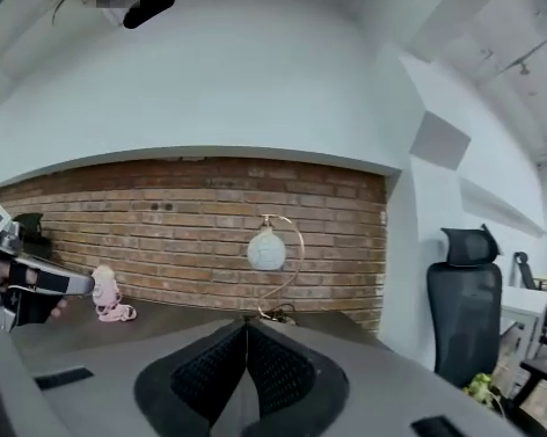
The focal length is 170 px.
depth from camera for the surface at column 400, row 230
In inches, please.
29 in.
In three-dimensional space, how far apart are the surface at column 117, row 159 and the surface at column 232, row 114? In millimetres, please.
577 mm.
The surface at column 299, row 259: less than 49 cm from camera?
No.
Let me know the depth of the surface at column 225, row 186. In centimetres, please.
75 cm.
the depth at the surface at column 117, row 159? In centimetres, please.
62 cm.
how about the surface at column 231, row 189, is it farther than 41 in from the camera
No.
